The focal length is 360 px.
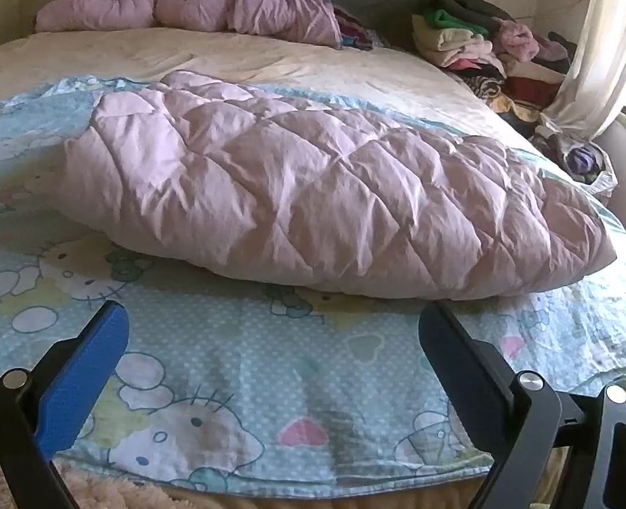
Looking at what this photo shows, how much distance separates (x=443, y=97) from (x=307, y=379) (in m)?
1.110

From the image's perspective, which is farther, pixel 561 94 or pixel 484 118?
pixel 561 94

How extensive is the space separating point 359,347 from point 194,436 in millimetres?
139

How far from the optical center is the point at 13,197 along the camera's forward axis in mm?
285

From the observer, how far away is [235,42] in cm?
109.8

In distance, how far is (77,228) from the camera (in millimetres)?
276

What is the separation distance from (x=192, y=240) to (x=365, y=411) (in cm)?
16.6

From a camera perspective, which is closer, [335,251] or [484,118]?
[335,251]

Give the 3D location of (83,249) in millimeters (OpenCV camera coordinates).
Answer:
(-194, 1, 260)

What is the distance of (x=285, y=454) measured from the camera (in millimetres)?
198

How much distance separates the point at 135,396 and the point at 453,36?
78.24 inches

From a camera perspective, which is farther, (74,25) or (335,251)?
(74,25)

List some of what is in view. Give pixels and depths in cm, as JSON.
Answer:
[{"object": "pink quilted coat", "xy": [319, 192], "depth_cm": 24.5}, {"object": "Hello Kitty sheet", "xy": [214, 395], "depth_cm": 21.3}]

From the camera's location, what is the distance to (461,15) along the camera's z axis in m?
1.493

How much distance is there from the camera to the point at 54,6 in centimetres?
93.6

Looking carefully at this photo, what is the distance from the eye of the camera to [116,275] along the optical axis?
25.3 centimetres

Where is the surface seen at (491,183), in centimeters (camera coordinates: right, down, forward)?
(17.9, -6.4, 31.8)

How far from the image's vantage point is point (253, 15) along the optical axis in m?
1.197
